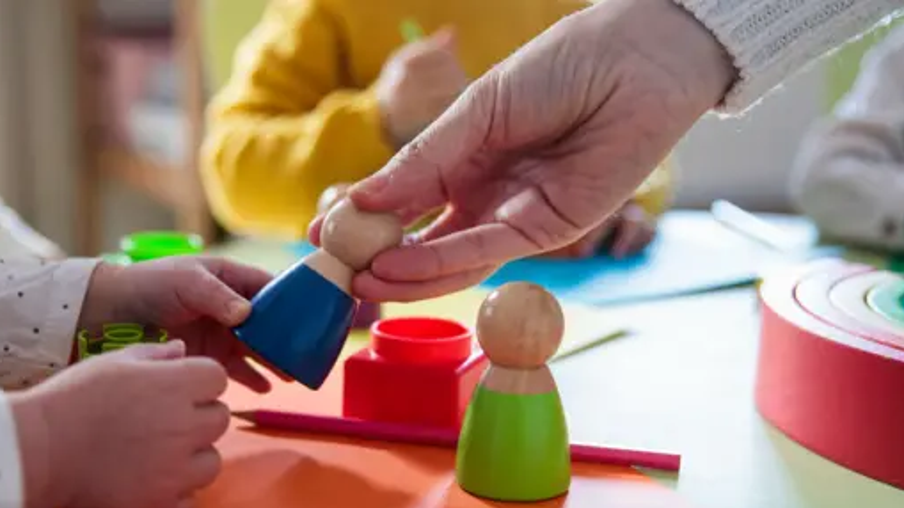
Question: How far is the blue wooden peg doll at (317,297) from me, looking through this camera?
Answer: It's about 68.2 cm away.

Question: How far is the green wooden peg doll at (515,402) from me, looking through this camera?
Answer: It's about 64.7 cm away.

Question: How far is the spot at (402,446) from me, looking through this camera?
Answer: It's about 70.2 cm away.

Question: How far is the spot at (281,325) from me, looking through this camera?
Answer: It's about 68.0 cm away.

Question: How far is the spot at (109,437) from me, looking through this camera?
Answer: It's about 59.8 cm away.

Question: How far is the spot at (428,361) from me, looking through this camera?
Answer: It's about 72.4 cm away.

